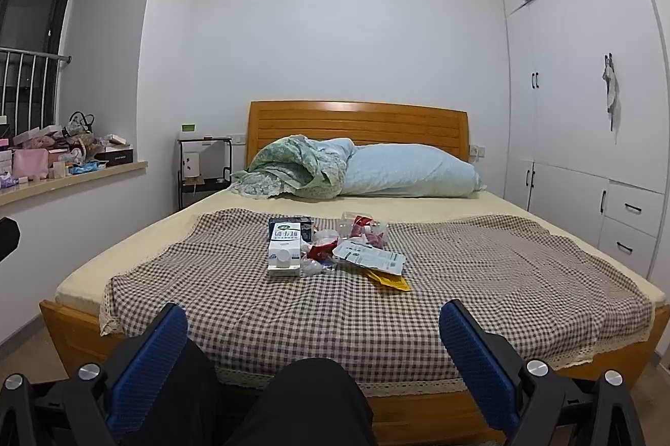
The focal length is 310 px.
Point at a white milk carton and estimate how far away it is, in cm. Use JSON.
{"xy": [286, 237], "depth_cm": 75.5}
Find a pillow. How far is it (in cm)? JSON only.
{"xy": [388, 170], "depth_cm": 173.8}
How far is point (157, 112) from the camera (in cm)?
198.2
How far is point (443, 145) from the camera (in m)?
2.31
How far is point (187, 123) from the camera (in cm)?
222.3
